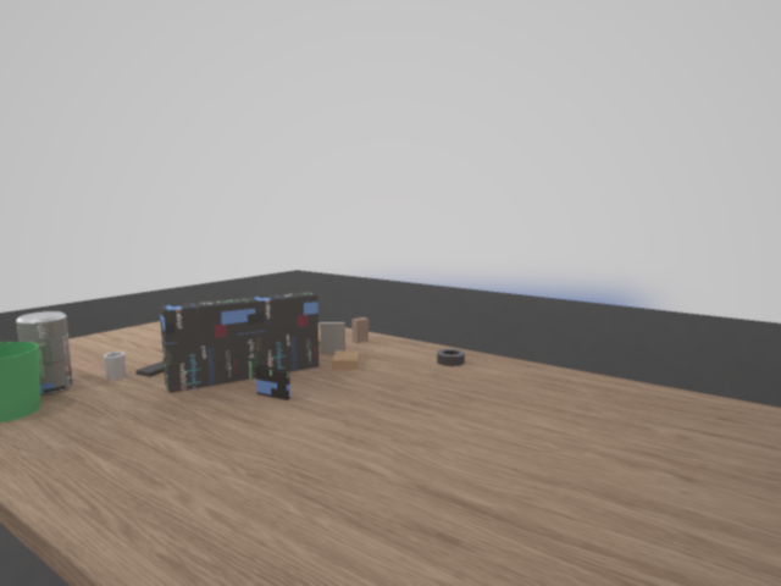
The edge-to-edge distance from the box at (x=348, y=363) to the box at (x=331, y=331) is 0.032 m.
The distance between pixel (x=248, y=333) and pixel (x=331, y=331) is 0.193 m.
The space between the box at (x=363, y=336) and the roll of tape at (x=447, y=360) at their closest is 0.193 m.
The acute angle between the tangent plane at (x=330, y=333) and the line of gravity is 0 degrees.
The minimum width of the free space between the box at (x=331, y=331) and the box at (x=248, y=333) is 0.045 m.
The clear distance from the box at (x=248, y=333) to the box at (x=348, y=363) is 0.025 m.
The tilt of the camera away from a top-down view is 80 degrees.
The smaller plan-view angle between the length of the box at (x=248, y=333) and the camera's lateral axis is 32 degrees.
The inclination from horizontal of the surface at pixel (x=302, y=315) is 90 degrees.
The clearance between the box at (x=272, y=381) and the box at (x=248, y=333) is 0.072 m.
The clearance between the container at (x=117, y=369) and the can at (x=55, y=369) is 0.049 m.
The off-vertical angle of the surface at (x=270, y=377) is 0 degrees.
